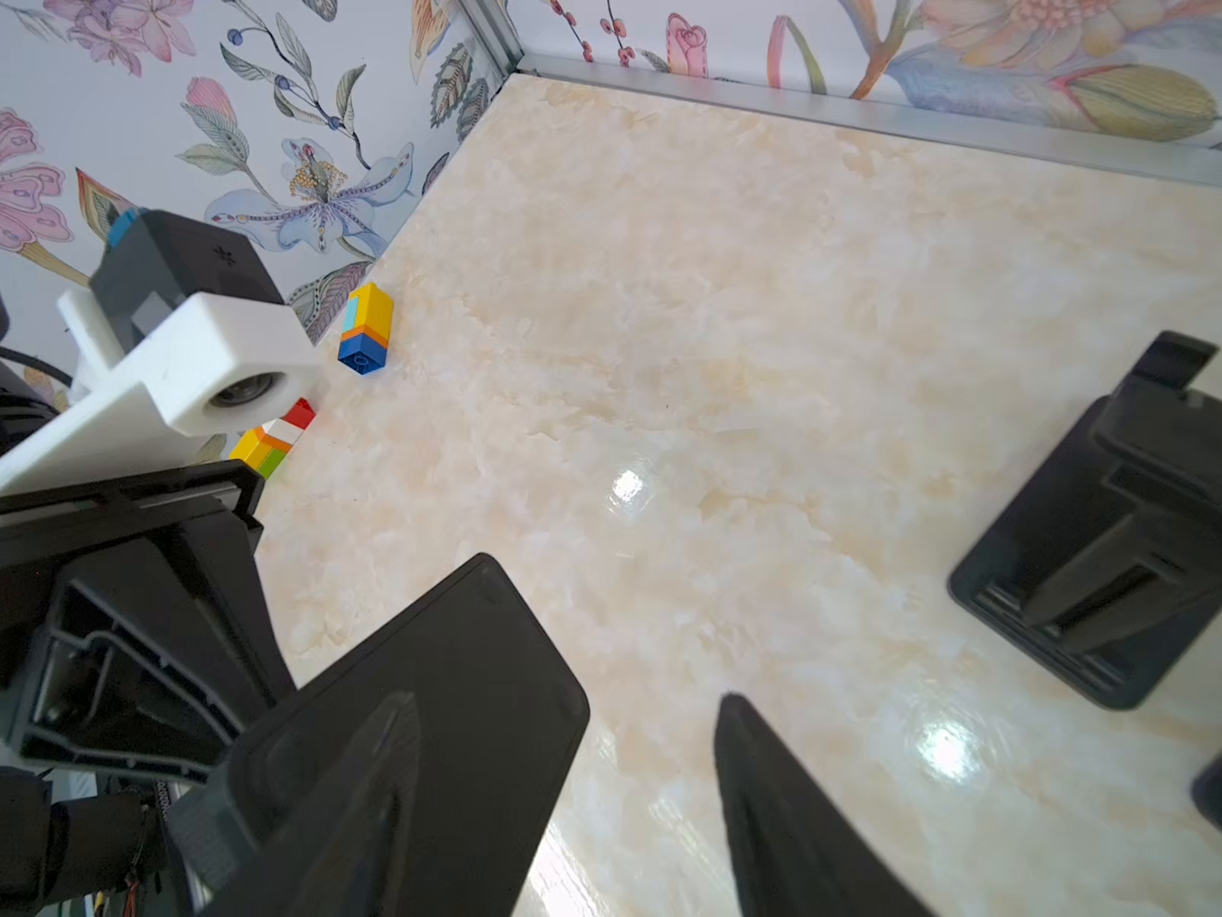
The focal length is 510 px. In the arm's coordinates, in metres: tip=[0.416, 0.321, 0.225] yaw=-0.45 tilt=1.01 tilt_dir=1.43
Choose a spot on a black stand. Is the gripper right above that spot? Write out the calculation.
Black stand: pixel (1168, 498)
Spot straight below the gripper: (749, 725)
Gap right in the image ~ 0.138 m
Gap up in the image ~ 0.054 m
Image right, in the arm's axes = (cos(yaw), sin(yaw)) = (cos(-0.45), sin(-0.45)) = (0.900, -0.435)
Image up, in the arm's axes = (-sin(yaw), cos(yaw)) = (0.435, 0.900)
Move = gap right * image right + gap up * image up = 0.138 * (0.900, -0.435) + 0.054 * (0.435, 0.900) = (0.148, -0.011) m
Target = tip + move = (0.416, 0.321) + (0.148, -0.011) = (0.564, 0.310) m
Distance to move = sqrt(0.148**2 + (-0.011)**2) = 0.148 m
Lined up (within 0.02 m)? 0.148 >= 0.02, so no
